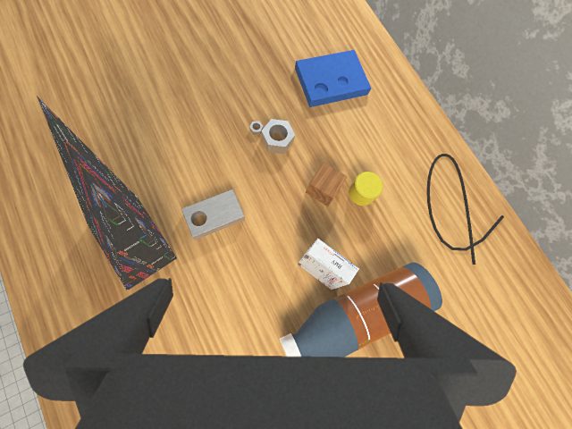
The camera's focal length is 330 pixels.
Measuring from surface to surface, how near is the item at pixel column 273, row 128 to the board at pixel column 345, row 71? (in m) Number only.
0.050
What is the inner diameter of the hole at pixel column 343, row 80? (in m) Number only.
0.015
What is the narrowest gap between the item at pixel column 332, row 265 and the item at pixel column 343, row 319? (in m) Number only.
0.009
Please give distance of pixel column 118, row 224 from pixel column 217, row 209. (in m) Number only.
0.168
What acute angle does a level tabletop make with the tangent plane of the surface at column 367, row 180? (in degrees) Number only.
0
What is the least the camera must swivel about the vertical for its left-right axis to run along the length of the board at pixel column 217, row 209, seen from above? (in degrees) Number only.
25
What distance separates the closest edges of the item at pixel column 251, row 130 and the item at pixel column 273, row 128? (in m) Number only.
0.004
